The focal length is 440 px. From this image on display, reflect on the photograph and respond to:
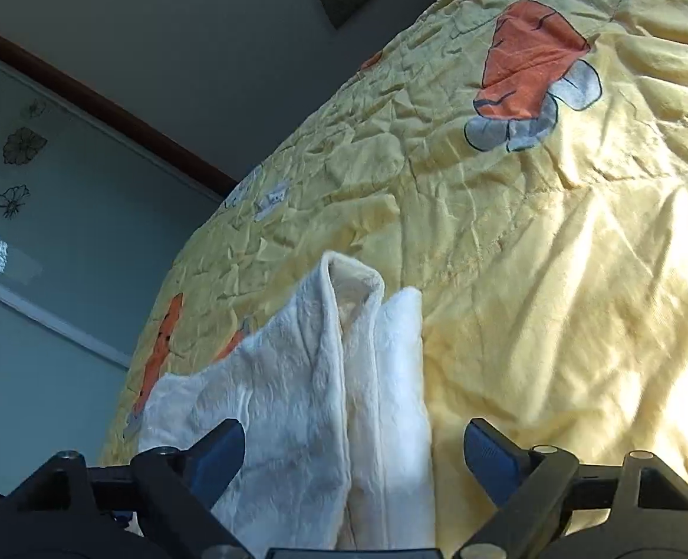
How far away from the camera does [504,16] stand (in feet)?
1.080

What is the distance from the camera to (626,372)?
120 millimetres

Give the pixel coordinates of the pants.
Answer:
(300, 400)

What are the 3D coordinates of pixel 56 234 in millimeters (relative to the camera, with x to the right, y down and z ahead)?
(-846, -153, 1105)

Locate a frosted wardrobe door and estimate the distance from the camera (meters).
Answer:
[6,223], 0.999 meters

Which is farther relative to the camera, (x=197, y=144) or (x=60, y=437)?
(x=197, y=144)

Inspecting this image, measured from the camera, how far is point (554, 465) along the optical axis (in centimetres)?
8.0

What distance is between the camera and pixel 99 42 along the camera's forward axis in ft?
3.998

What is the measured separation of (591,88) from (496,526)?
0.224 m

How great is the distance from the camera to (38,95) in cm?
124.3

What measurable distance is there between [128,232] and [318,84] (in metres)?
0.767

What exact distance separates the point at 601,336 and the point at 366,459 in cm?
9.6

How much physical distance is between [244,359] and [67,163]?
4.598ft

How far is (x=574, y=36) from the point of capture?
0.763 feet

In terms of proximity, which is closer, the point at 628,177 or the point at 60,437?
the point at 628,177

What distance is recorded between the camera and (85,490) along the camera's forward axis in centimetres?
7.0

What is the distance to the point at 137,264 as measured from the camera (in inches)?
49.93

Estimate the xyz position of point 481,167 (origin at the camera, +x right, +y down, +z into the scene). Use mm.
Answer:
(77, -65, 237)

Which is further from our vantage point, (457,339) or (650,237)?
(457,339)
